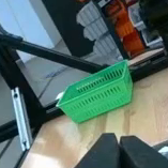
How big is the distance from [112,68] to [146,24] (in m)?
0.12

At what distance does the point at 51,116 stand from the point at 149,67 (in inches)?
9.86

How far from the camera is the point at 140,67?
757mm

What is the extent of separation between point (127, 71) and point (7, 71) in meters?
0.28

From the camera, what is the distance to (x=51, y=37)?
4.56m

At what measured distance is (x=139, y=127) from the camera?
56.7cm

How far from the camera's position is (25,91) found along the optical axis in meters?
0.80

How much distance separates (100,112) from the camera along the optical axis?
27.24 inches

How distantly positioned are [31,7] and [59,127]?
12.811ft

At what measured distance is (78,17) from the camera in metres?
2.59

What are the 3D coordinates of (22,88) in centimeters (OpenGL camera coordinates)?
(-14.0, -1.0, -80.2)

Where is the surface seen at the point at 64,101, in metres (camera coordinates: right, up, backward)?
(-0.040, -0.036, -0.728)

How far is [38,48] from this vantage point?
30.83 inches

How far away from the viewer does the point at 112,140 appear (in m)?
0.10

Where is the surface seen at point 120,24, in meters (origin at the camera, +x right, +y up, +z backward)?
(0.259, 0.426, -2.512)

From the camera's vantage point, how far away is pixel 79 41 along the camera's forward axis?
3616 mm
